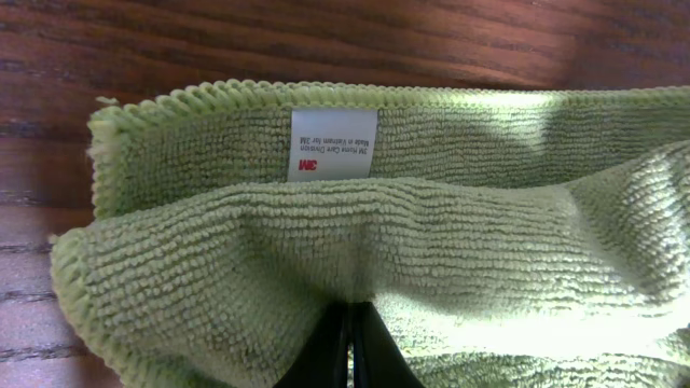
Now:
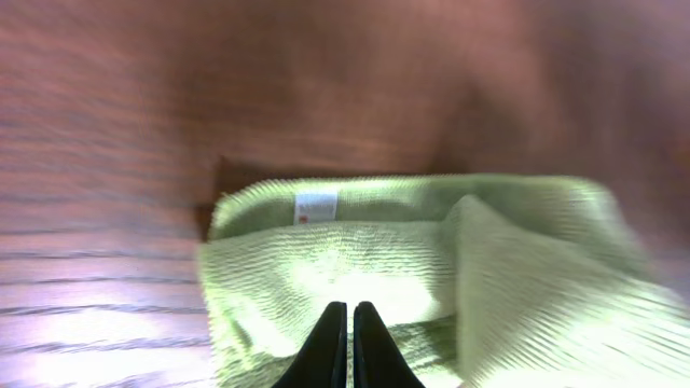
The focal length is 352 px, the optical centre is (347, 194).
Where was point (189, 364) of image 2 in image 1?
out of view
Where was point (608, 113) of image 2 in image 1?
out of view
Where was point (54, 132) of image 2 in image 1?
out of view
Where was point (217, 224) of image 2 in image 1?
[105, 176]
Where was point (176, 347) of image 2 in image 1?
out of view
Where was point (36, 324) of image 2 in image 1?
out of view
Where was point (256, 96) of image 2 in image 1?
out of view
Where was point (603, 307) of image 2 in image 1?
out of view
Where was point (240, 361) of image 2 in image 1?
out of view
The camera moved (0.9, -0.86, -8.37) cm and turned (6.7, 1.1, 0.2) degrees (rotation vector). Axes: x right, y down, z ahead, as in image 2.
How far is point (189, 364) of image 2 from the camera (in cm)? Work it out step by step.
Same point in image 1: out of view, so can't triangulate
Depth ≈ 15.2 cm
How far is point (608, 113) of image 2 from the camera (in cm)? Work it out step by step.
Same point in image 1: out of view, so can't triangulate
Depth ≈ 25.6 cm
